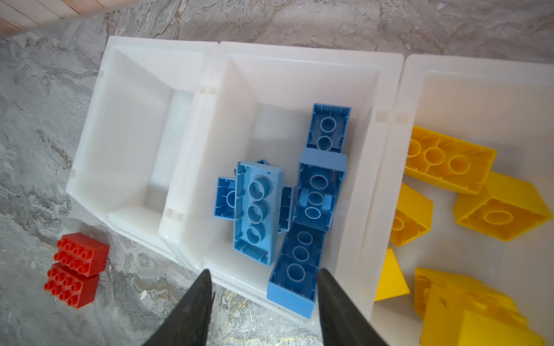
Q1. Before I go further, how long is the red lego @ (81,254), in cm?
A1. It's 6.9 cm long.

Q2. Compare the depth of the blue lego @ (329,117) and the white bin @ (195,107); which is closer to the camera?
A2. It looks like the white bin is nearer.

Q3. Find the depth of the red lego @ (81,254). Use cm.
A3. I'd say 23.7 cm.

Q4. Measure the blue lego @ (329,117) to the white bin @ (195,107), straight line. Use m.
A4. Around 0.111 m, point to point.

